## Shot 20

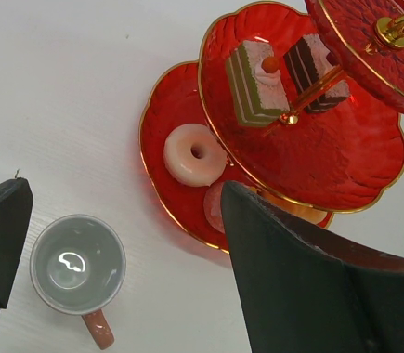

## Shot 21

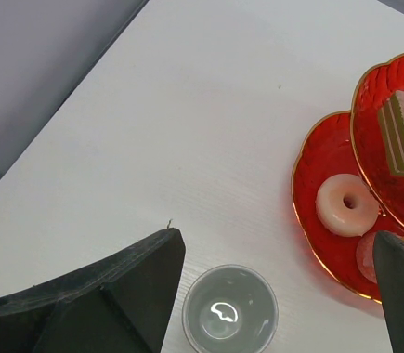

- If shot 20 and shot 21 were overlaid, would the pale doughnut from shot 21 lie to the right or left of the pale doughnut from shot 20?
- Right
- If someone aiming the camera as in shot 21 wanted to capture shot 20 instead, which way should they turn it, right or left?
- Right
